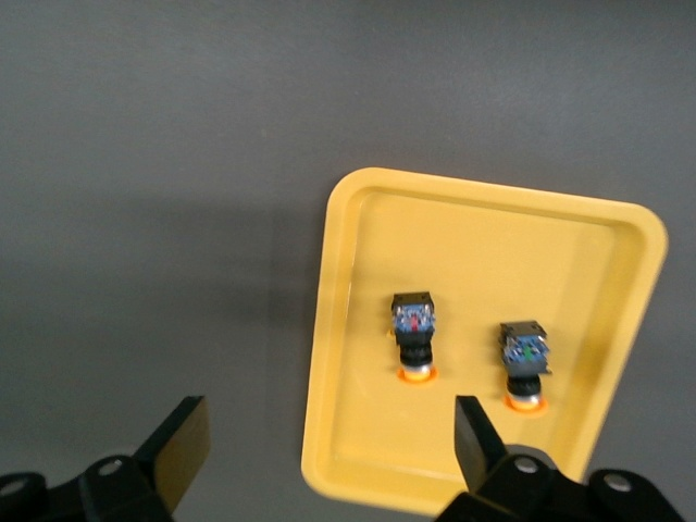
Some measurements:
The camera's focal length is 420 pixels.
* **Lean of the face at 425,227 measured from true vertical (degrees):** 89 degrees
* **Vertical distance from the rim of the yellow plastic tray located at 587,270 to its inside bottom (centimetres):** 2.9cm
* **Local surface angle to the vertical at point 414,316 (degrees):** 75 degrees
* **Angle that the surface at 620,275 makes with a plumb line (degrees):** 16 degrees
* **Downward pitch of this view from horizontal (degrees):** 71 degrees
